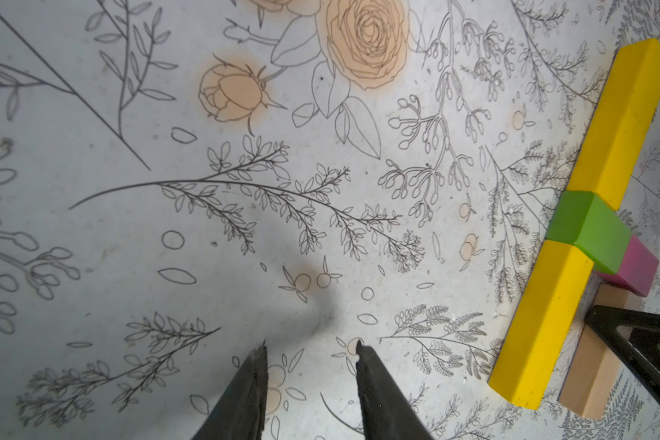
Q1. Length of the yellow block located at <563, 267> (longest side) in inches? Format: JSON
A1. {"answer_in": 3.5}

